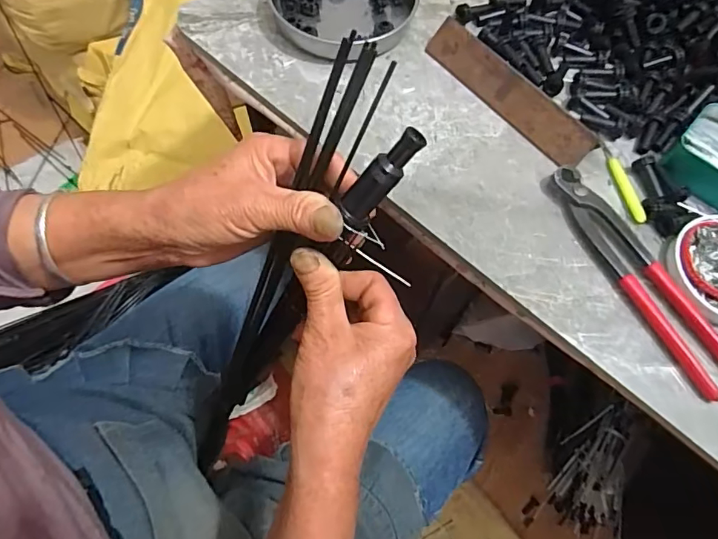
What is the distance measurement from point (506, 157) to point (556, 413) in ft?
2.77

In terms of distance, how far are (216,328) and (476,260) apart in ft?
1.09

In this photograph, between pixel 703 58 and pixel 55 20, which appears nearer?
pixel 703 58

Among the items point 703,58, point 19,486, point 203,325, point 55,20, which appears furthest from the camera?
point 55,20

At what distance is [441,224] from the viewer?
1.262 ft

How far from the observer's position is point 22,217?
290mm

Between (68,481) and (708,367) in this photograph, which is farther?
(708,367)

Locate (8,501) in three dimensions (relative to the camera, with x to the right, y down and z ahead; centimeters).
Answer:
(-16.9, 11.2, 24.6)

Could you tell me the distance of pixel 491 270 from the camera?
14.63 inches

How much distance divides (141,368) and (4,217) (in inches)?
10.28

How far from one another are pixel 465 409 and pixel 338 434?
0.982 ft

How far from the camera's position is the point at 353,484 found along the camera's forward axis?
10.46 inches

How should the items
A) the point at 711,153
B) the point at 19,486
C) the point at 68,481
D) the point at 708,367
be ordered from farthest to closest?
the point at 711,153 → the point at 708,367 → the point at 68,481 → the point at 19,486

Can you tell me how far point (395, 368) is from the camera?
0.28m

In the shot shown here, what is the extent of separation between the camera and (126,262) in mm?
307

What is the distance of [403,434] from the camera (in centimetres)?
48.7

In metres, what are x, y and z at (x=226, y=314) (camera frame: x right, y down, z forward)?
(-0.155, 0.053, 0.581)

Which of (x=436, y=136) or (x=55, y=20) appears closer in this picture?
(x=436, y=136)

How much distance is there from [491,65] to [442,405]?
0.34 meters

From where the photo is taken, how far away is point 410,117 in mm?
435

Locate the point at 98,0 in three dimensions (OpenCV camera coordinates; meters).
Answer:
(-0.529, -0.549, 0.998)

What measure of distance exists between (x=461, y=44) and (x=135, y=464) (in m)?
0.44

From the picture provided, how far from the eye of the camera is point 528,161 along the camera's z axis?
0.41 meters
